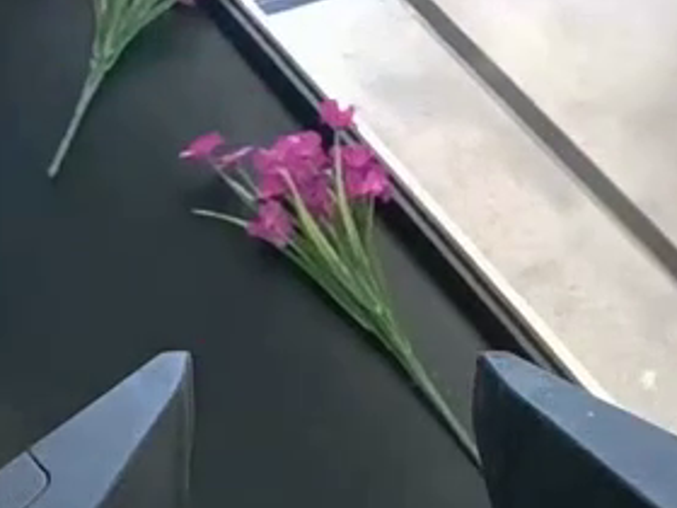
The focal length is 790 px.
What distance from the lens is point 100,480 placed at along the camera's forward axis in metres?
0.067

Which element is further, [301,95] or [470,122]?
[470,122]

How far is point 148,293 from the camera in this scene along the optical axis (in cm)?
55.9

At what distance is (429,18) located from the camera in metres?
2.089

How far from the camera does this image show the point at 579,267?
175.3 cm

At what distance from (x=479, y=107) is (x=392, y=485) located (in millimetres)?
1543

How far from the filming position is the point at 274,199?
1.950 ft

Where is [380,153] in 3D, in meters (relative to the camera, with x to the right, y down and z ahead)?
(0.033, -0.082, 0.651)

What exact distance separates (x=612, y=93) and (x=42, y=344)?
6.140 feet

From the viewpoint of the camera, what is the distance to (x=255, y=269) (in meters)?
0.590

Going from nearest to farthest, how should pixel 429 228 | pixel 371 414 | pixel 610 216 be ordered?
1. pixel 371 414
2. pixel 429 228
3. pixel 610 216

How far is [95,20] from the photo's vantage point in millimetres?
693

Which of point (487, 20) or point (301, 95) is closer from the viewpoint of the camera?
point (301, 95)

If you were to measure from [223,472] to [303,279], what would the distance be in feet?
0.527

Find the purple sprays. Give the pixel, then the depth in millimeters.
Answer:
(296, 182), 588 millimeters

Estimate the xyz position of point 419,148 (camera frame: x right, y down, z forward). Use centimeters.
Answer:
(18.0, -24.1, 183.1)

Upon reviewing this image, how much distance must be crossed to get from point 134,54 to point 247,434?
35.8cm

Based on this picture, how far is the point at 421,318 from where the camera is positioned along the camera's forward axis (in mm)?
602
